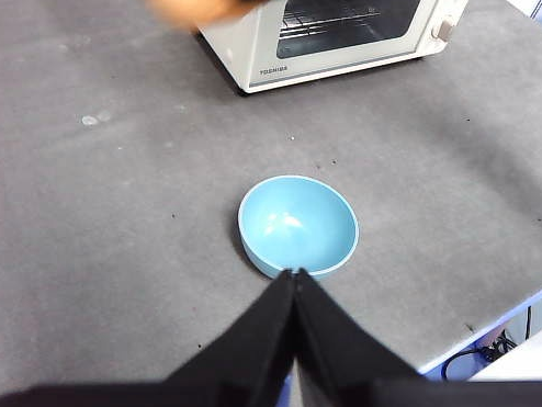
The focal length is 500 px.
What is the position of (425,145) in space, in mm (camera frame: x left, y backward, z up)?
(-212, -675, 80)

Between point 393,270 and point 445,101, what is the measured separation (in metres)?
0.334

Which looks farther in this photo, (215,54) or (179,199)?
(215,54)

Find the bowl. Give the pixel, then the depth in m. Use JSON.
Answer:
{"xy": [296, 225], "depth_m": 0.542}

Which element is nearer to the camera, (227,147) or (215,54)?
(227,147)

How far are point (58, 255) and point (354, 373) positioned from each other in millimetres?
466

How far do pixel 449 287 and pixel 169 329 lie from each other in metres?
0.295

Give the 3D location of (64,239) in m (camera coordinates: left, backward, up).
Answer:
(0.203, -0.503, -0.035)

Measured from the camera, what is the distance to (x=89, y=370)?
0.432 metres

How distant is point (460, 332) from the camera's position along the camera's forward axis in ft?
1.659

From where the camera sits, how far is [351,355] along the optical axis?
86 mm

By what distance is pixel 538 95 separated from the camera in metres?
0.794

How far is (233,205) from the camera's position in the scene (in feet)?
1.845

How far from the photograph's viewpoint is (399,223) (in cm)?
58.4

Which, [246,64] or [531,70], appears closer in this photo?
[246,64]

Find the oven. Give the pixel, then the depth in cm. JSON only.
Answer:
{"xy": [340, 20], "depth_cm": 62.6}

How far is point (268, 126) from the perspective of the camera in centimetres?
64.9

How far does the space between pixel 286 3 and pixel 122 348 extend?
0.401 m

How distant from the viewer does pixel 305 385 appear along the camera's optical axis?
0.108m
